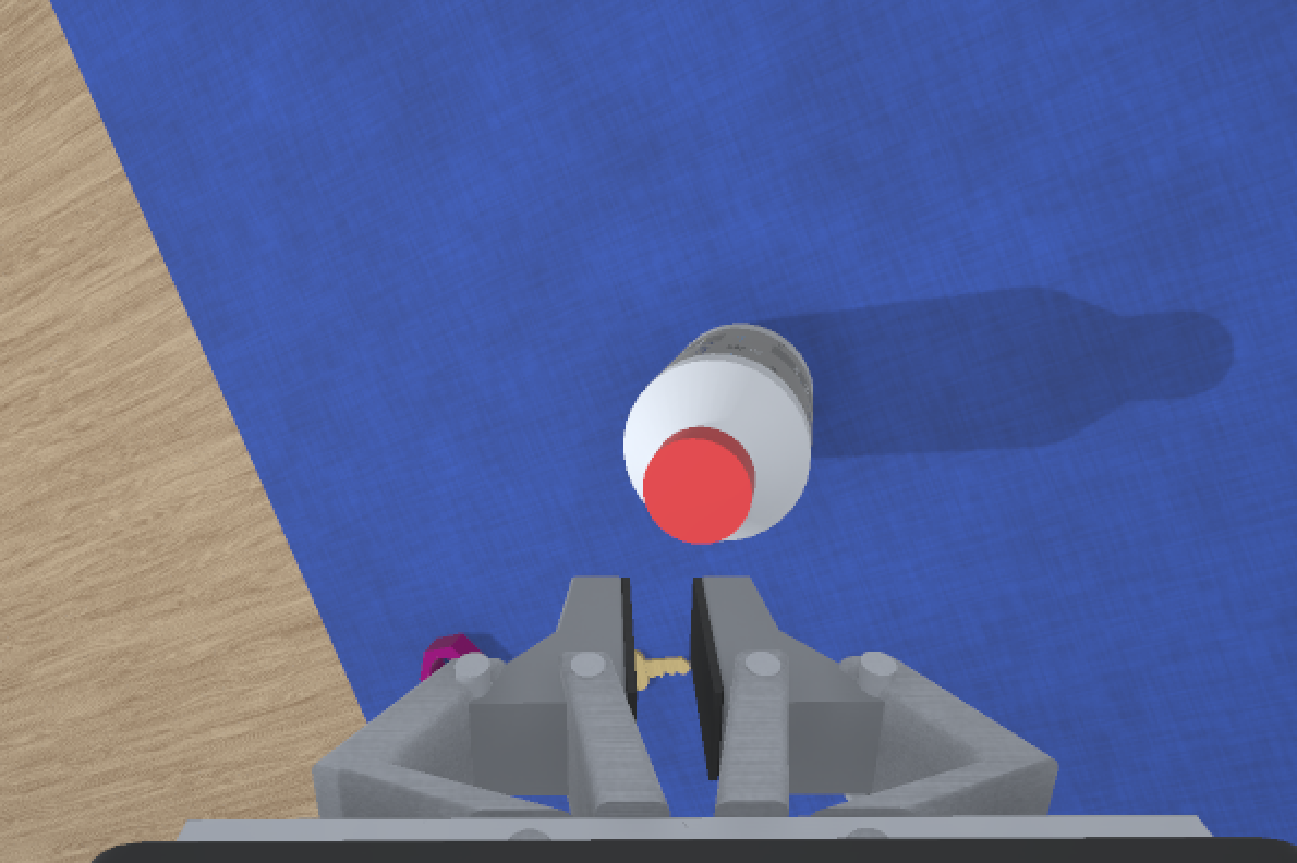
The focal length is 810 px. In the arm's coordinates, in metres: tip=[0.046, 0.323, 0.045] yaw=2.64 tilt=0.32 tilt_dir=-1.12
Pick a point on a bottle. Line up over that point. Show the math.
Bottle: at (722, 436)
Going straight down, the gripper lands at: (724, 456)
Offset right in the picture ~ -0.002 m
Offset up in the picture ~ 0.004 m
Picture right, in the arm's axes = (cos(yaw), sin(yaw)) = (cos(2.64), sin(2.64)) = (-0.877, 0.481)
Picture up, in the arm's axes = (-sin(yaw), cos(yaw)) = (-0.481, -0.877)
Move = offset right * picture right + offset up * picture up = -0.002 * (-0.877, 0.481) + 0.004 * (-0.481, -0.877) = (0.000, -0.004) m
New position = tip + move = (0.046, 0.323) + (0.000, -0.004) = (0.046, 0.319) m
Length of the move = sqrt(0.000**2 + (-0.004)**2) = 0.004 m
Lined up before moving (within 0.02 m)? 0.004 < 0.02, so yes
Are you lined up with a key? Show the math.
Key: at (657, 667)
Going straight down, the gripper lands at: (724, 456)
Offset right in the picture ~ -0.041 m
Offset up in the picture ~ -0.139 m
Picture right, in the arm's axes = (cos(yaw), sin(yaw)) = (cos(2.64), sin(2.64)) = (-0.877, 0.481)
Picture up, in the arm's axes = (-sin(yaw), cos(yaw)) = (-0.481, -0.877)
Move = offset right * picture right + offset up * picture up = -0.041 * (-0.877, 0.481) + (-0.139) * (-0.481, -0.877) = (0.103, 0.102) m
New position = tip + move = (0.046, 0.323) + (0.103, 0.102) = (0.149, 0.425) m
Length of the move = sqrt(0.103**2 + 0.102**2) = 0.145 m
Lined up (within 0.02 m)? 0.145 >= 0.02, so no
